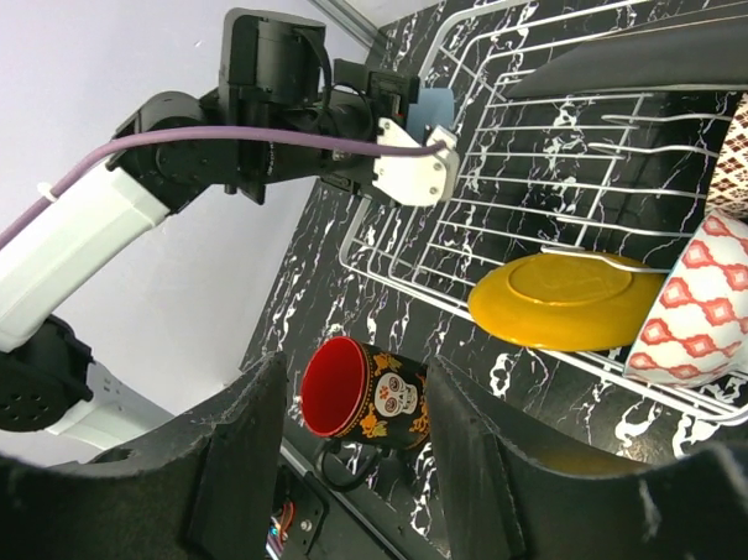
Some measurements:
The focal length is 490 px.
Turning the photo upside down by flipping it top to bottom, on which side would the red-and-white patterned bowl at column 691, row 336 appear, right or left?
right
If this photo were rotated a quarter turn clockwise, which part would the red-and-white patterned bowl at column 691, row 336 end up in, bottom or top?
bottom
